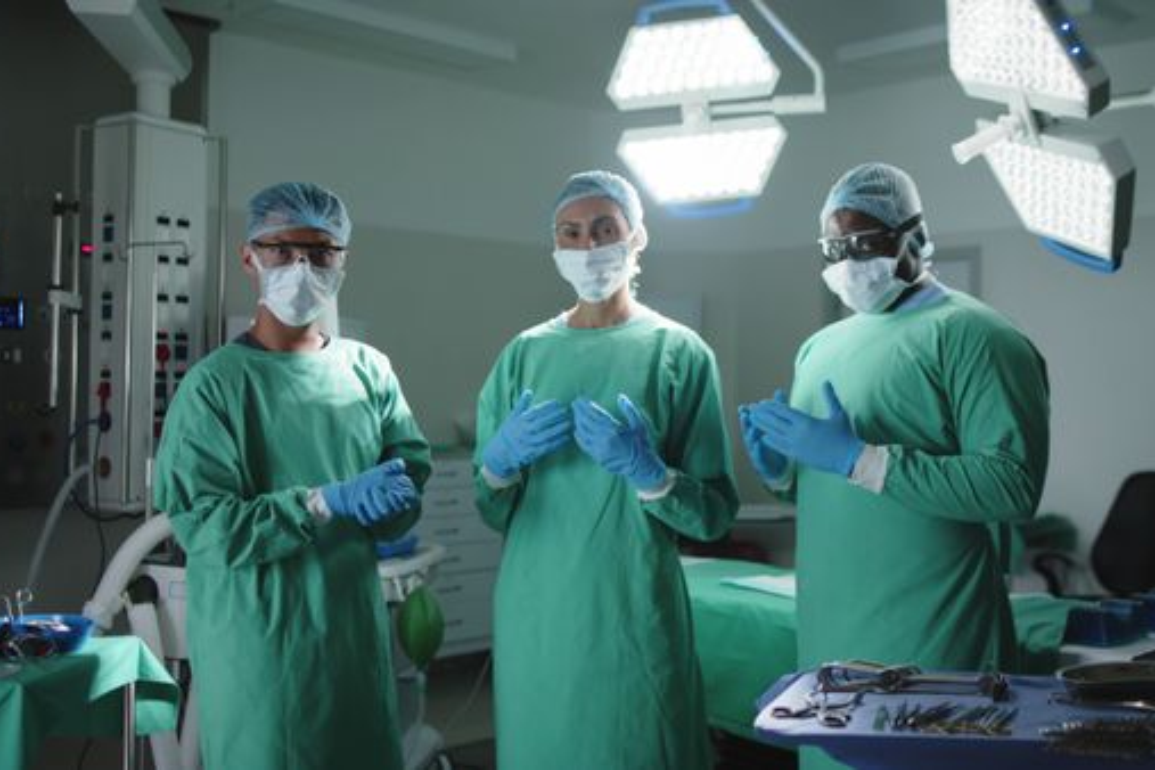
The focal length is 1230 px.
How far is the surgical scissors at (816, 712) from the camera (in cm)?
159.6
